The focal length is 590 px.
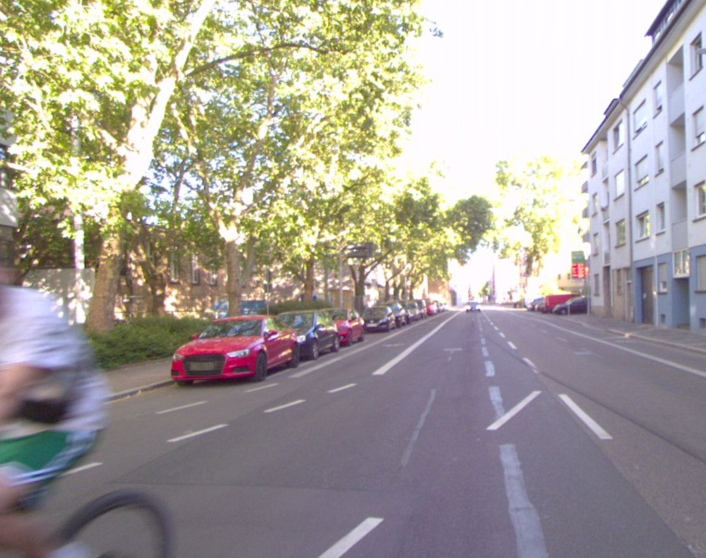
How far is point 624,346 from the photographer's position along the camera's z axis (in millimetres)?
18544

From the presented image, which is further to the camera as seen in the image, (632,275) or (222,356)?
(632,275)

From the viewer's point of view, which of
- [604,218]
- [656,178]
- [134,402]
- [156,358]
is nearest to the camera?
[134,402]

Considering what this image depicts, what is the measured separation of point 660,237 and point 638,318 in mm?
6023

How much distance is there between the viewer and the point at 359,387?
11888mm

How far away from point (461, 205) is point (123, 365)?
3604cm

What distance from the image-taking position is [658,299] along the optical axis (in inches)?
1015

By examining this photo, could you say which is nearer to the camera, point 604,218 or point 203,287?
point 604,218

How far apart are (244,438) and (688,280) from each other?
73.8 feet

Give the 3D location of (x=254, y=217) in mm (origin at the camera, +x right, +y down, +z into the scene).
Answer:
(-3848, -2565, 26884)

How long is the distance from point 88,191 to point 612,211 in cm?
2930

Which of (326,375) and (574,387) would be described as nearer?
(574,387)

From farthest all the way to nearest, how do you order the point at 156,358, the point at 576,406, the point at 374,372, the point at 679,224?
the point at 679,224
the point at 156,358
the point at 374,372
the point at 576,406

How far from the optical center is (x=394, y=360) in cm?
1704

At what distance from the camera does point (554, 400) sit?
9.17m

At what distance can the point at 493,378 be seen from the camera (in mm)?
12052

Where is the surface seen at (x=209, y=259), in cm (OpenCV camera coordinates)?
(-1217, -167, 5759)

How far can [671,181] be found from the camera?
2392 centimetres

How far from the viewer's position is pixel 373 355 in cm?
1919

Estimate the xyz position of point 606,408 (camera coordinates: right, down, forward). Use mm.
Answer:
(3841, 1949, 8276)

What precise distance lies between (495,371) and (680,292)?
15.4m

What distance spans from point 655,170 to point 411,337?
13982 millimetres

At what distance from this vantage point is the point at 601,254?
38134 mm
